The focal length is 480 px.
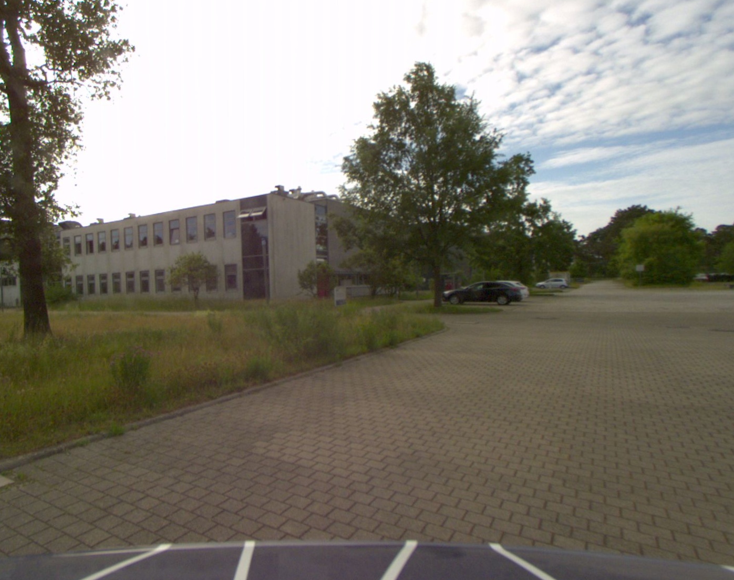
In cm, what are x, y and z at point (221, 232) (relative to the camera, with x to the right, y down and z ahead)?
(-1109, -437, 3485)

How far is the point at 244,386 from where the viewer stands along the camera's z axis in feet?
22.3

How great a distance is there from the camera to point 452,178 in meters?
22.5

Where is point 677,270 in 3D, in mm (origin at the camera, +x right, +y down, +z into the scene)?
(36922, -2236, 71012)

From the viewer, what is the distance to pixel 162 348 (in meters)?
9.49

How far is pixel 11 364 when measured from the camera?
6956mm

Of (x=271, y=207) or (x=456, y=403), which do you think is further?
(x=271, y=207)

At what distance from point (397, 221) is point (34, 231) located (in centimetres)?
1689

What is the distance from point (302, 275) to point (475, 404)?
1031 inches

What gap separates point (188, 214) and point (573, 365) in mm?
32289

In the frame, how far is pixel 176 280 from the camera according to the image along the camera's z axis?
102ft

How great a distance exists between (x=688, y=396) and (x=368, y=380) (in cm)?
435

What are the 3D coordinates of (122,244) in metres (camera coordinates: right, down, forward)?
(-22.01, -4.22, 39.33)

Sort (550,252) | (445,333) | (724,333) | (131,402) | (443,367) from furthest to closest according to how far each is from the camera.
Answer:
1. (550,252)
2. (724,333)
3. (445,333)
4. (443,367)
5. (131,402)

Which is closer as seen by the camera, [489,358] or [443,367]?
[443,367]

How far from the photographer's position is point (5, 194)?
948 centimetres

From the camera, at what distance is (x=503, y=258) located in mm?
54910

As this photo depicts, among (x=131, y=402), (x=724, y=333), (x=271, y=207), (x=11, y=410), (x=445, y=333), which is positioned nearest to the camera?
(x=11, y=410)

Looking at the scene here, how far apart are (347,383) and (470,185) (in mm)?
16342

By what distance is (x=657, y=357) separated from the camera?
1132 cm

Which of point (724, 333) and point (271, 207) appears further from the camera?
point (271, 207)

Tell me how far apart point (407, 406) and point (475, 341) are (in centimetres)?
780

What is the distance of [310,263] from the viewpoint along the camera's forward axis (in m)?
37.5
